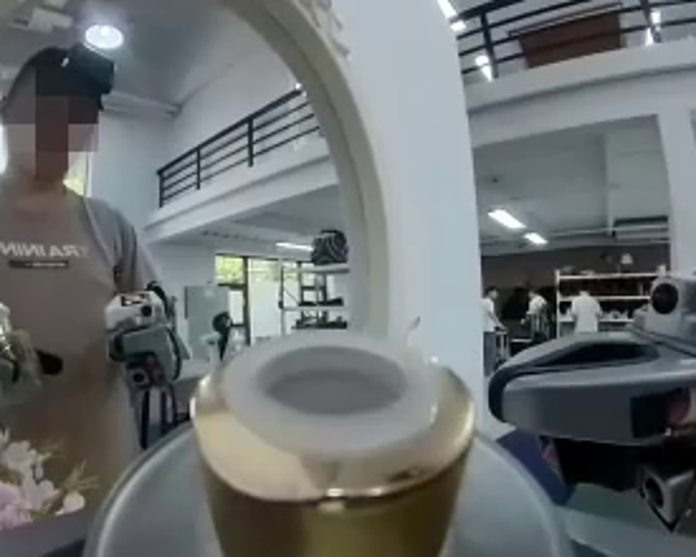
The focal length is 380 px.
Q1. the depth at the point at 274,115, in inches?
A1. Looks like 175.6 inches.

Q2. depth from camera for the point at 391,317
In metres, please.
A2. 0.475 metres or so.

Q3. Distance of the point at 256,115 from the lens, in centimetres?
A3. 459.8 centimetres, roughly.

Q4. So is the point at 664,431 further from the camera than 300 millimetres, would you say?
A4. no

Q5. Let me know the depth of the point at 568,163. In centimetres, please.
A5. Maybe 328.8 centimetres.

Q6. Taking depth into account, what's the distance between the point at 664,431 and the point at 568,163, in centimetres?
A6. About 386.6 centimetres, straight-line.

